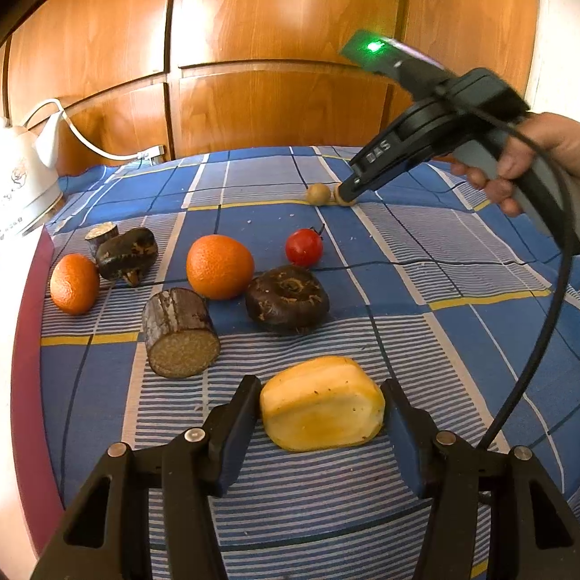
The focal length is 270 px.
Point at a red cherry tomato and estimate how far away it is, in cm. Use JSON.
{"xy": [304, 246], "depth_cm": 17.7}
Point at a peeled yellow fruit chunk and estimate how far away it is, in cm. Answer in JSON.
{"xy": [322, 404], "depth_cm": 9.7}
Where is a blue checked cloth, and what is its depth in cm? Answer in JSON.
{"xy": [478, 321], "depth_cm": 16.6}
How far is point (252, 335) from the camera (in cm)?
14.3
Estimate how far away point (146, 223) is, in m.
0.215
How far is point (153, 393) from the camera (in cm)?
11.1
